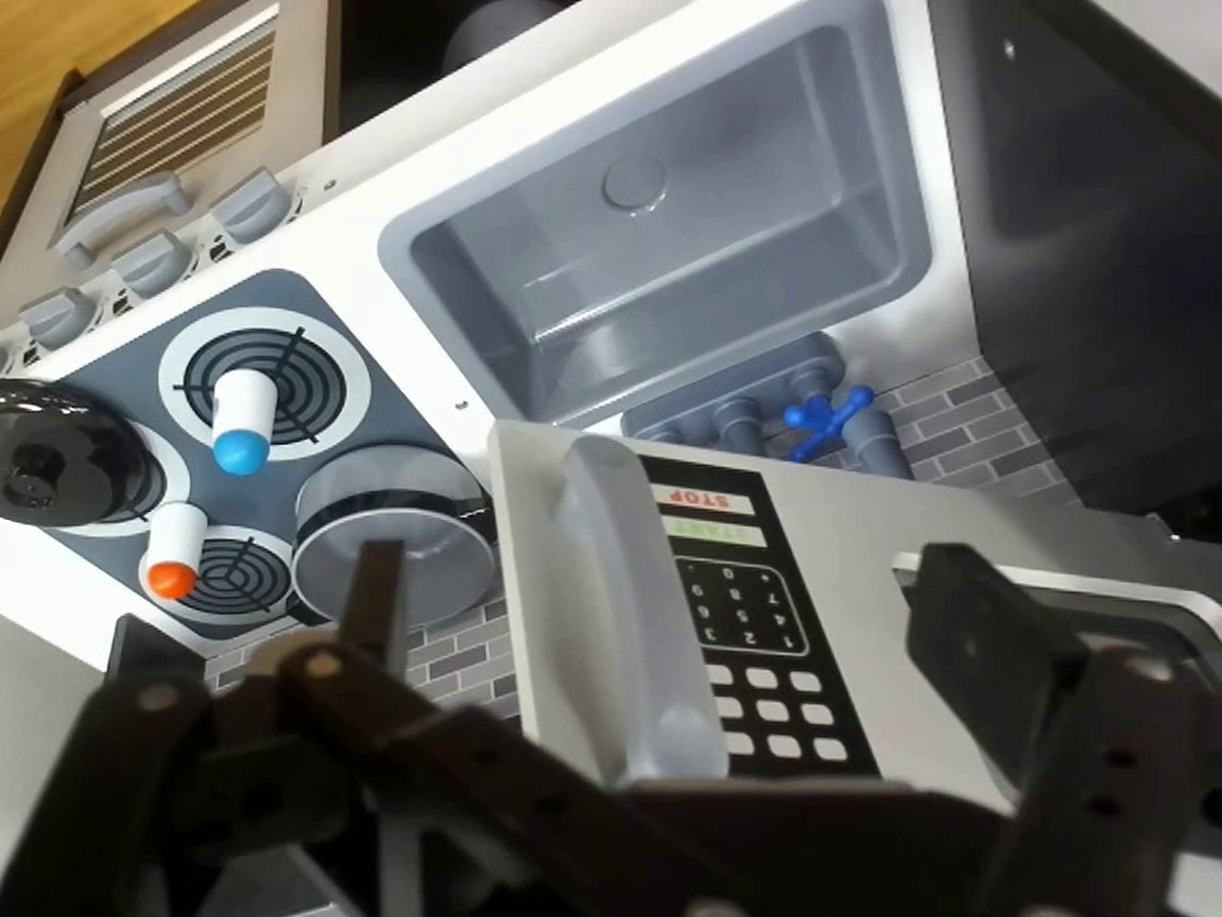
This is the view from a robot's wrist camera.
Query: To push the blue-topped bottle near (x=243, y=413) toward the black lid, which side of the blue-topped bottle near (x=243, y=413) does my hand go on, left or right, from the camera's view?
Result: Right.
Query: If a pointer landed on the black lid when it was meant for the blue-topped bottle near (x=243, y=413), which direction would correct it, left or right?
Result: Right.
